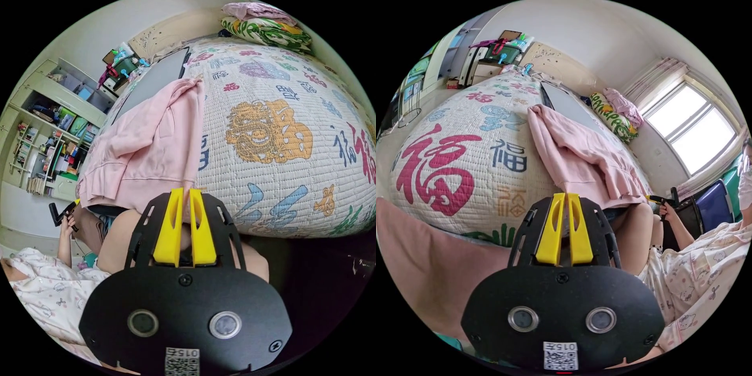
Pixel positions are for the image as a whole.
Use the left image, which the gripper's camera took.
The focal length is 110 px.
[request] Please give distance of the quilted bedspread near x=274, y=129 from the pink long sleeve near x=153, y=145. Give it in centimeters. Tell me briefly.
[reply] About 43.4 centimetres apart.
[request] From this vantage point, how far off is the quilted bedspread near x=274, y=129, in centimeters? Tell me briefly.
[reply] The depth is 26.7 centimetres.
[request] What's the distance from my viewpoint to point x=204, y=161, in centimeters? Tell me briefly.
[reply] The depth is 35.2 centimetres.
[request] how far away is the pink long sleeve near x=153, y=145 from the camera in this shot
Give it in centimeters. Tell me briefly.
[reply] Somewhere near 42.7 centimetres.
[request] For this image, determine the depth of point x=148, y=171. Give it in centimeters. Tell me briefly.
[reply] Approximately 40.9 centimetres.
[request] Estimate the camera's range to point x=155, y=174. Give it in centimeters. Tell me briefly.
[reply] Roughly 39.1 centimetres.
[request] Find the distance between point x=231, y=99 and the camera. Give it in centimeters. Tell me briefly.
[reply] Close to 35.5 centimetres.
